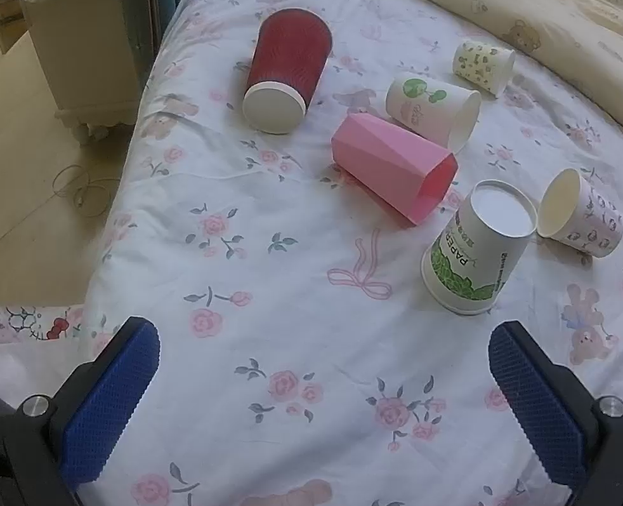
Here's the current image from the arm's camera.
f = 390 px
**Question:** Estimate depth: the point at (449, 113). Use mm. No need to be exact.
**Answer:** 323

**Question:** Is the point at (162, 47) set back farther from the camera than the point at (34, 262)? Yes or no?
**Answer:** No.

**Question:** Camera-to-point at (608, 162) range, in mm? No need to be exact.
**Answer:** 376

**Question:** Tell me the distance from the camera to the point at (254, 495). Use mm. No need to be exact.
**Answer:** 187

